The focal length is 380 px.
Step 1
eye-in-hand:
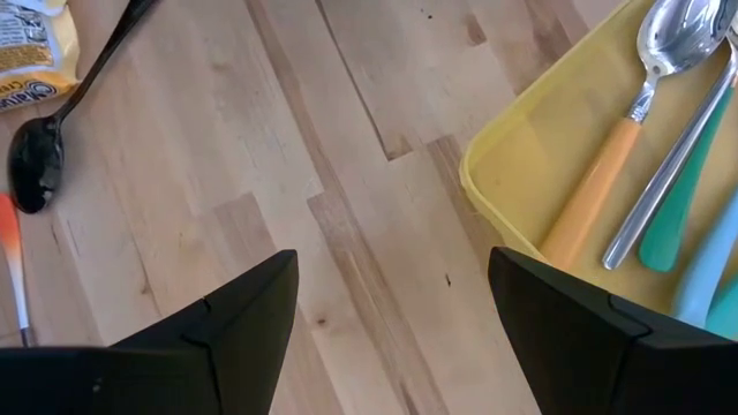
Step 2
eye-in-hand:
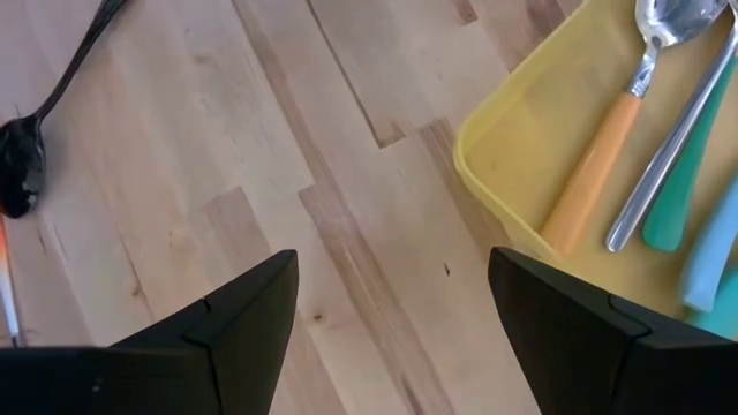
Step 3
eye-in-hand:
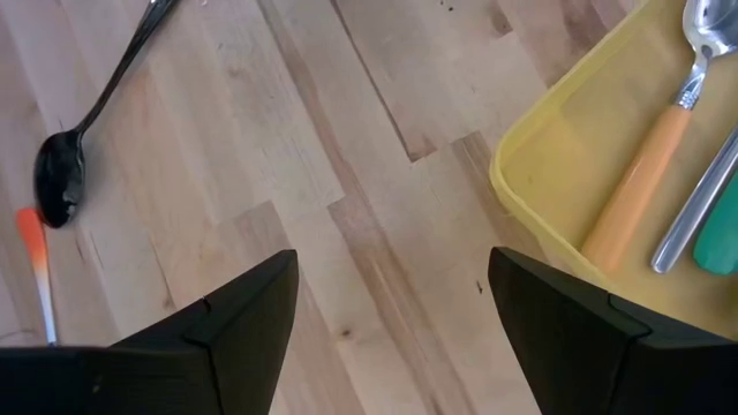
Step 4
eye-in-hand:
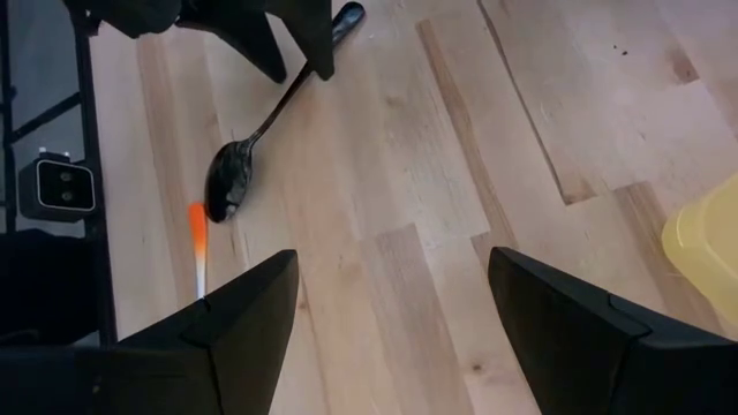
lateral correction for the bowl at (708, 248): Right.
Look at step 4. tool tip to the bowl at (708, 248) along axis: 2.8 cm.
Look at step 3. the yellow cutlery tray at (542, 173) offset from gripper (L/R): 8.8 cm to the right.
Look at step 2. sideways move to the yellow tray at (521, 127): 7.8 cm to the right.
